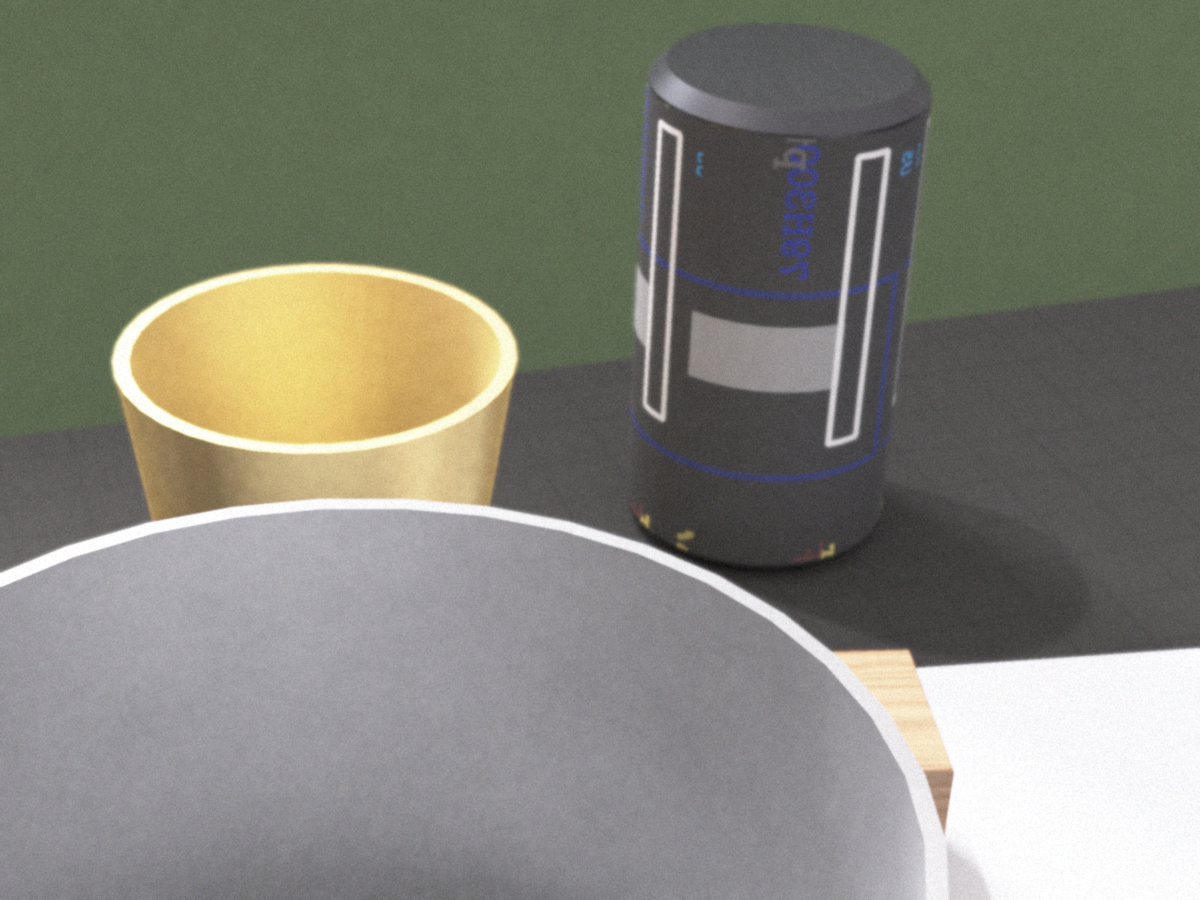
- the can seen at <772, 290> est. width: 6.4 cm
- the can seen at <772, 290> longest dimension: 13.3 cm
